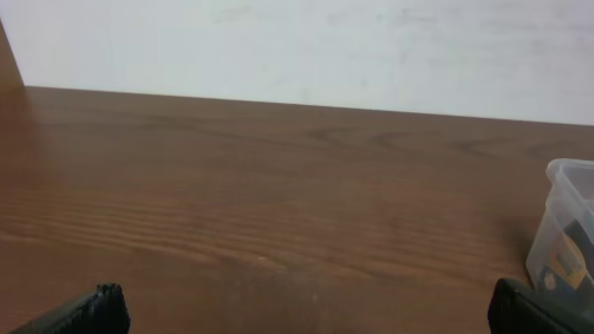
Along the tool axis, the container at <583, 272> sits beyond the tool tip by 0.12 meters.
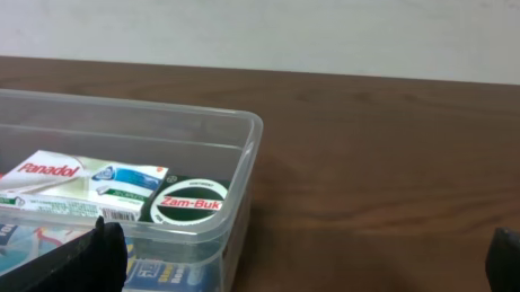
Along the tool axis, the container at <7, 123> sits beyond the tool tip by 0.22 meters.
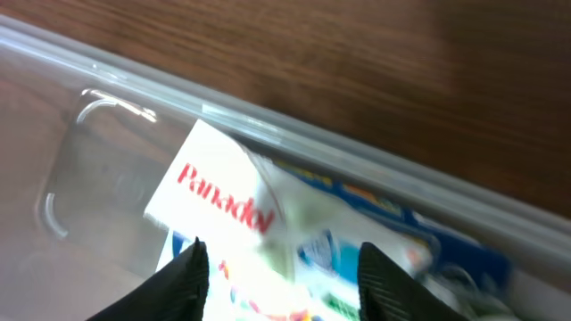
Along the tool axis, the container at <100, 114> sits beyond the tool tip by 0.12 meters.
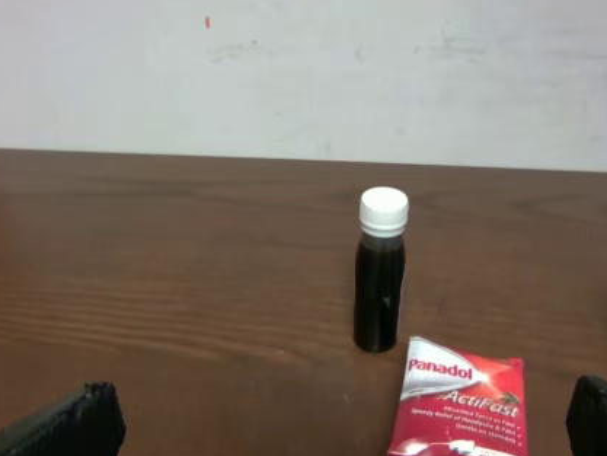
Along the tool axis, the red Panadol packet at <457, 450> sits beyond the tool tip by 0.09 meters.
